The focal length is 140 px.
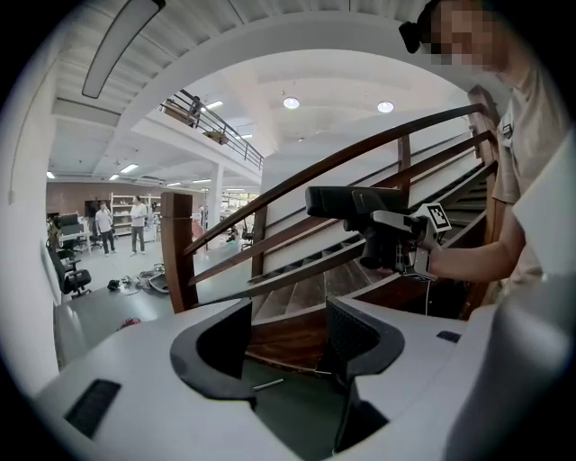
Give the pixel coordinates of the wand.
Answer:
(269, 384)

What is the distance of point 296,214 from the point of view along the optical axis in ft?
6.33

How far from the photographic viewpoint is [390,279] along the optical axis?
553 millimetres

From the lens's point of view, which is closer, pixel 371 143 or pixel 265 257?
pixel 371 143

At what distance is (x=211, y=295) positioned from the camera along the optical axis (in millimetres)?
1697

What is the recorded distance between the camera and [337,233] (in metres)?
1.77

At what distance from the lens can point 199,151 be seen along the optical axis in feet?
8.13

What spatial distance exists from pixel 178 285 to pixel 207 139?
10.788 feet

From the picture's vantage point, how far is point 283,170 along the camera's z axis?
1.92 meters

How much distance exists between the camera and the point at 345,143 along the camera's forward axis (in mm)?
1548

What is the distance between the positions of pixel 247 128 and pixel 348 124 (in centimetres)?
490.9

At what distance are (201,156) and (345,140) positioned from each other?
9.821 feet

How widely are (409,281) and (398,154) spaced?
1.86 meters

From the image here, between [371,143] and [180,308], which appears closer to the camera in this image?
[371,143]

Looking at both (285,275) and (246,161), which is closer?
(285,275)

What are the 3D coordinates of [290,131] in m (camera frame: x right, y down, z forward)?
(0.101, -4.853, 5.731)

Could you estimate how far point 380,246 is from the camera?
0.741ft

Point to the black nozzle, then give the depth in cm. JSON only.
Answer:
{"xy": [347, 202], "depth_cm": 25.7}

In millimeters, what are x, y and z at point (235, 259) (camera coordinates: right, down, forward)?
(-258, 136, 633)
